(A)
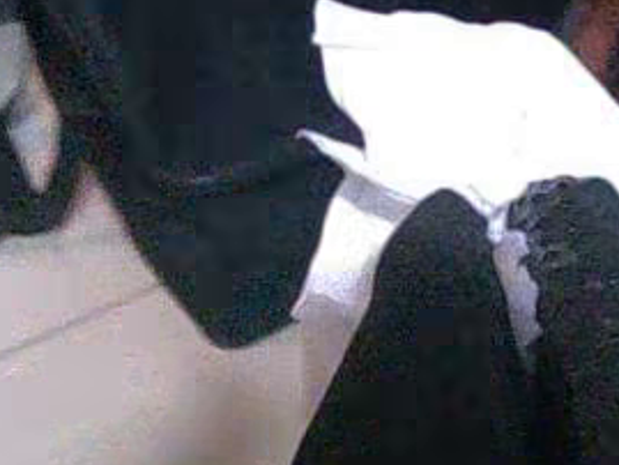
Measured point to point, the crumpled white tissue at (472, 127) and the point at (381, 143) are 11 mm apart.
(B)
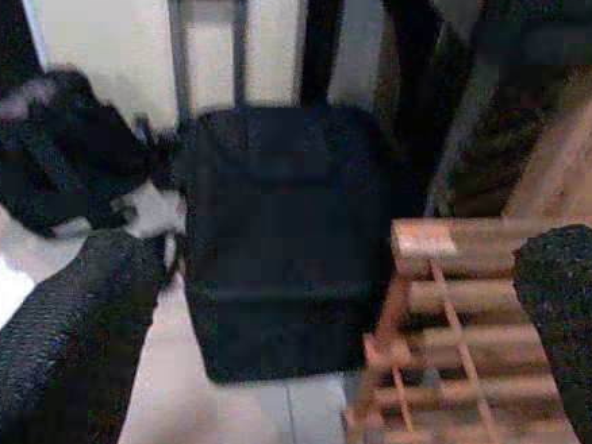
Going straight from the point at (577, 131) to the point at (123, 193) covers 782 mm.
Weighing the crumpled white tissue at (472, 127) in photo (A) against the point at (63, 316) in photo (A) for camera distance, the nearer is the crumpled white tissue at (472, 127) in photo (A).
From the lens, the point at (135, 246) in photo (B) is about 93 mm away.
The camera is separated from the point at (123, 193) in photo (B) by 1006 mm.
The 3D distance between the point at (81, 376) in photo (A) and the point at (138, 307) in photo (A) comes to 68 mm.
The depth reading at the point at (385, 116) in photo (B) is 961 mm.
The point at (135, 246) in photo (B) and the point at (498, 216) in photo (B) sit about 463 mm from each other.
